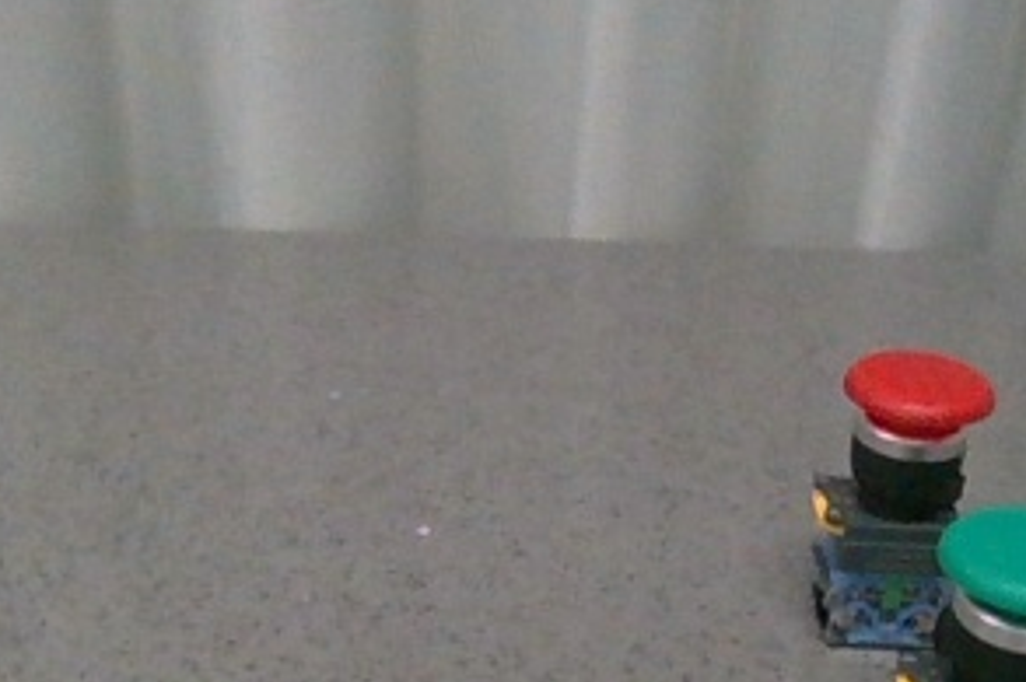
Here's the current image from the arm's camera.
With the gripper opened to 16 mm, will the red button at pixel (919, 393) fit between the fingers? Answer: No.
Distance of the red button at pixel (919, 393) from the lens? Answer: 13.8 in.
